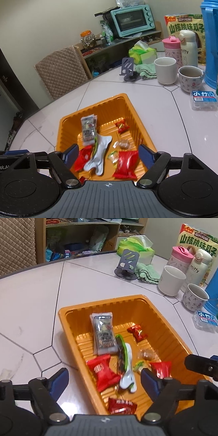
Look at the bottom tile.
Q1. So how far away from us is the phone stand @ (126, 263) in this picture? (in centimetres)
A1. 51.6 centimeters

Q2. Which is at less depth: the white-and-green wrapper @ (128, 374) or the padded chair @ (3, 248)?
A2. the white-and-green wrapper

Q3. how long the grey packet @ (103, 332) is? (in centimetres)
A3. 8.6 centimeters

Q4. In this image, is the grey packet @ (103, 332) narrower than 2 centimeters? Yes or no?
A4. no

